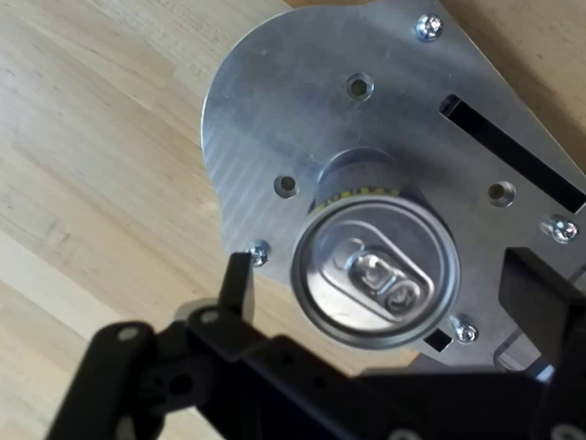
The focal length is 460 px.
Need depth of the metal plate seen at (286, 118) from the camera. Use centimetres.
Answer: 26.3 cm
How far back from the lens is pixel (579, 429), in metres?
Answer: 0.072 m
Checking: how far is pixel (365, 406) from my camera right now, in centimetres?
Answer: 7.7 cm
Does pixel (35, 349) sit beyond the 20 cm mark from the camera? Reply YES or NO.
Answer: YES
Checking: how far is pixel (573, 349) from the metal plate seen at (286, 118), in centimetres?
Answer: 19.7 cm
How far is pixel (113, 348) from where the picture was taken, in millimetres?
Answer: 102 mm
